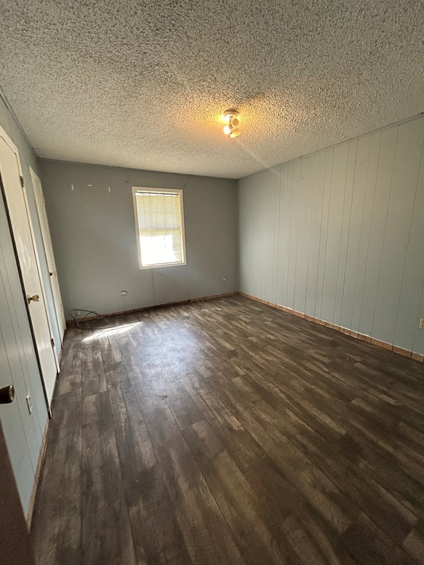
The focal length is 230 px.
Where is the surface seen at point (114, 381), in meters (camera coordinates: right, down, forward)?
(-0.95, 0.97, 2.22)

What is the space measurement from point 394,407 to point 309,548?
130 centimetres

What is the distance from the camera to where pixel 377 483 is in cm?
127

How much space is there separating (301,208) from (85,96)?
9.65 ft

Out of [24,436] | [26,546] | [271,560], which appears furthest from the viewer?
[24,436]

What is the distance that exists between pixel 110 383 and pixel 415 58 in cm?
336

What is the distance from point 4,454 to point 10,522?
162 millimetres

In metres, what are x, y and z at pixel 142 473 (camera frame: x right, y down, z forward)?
(-0.41, 1.13, 1.35)

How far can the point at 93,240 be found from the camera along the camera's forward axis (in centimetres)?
367

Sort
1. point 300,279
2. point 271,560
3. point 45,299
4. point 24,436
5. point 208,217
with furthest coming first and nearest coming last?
point 208,217 > point 300,279 > point 45,299 > point 24,436 > point 271,560

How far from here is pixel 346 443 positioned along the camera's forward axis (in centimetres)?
150

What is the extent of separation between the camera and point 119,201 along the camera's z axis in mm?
3764

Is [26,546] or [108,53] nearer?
[26,546]

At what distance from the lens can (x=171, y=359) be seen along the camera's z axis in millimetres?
2557

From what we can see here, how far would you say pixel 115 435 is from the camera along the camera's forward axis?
1.61 metres

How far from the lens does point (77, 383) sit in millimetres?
2199

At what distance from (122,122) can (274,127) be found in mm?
1532

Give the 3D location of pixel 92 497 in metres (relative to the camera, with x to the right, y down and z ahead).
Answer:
(-0.64, 1.16, 1.22)

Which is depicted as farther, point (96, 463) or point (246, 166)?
point (246, 166)

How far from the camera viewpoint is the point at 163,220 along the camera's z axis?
4.18 meters

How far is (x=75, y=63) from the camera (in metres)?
1.42

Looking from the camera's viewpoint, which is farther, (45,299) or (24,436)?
(45,299)

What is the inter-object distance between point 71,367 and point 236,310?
2602mm
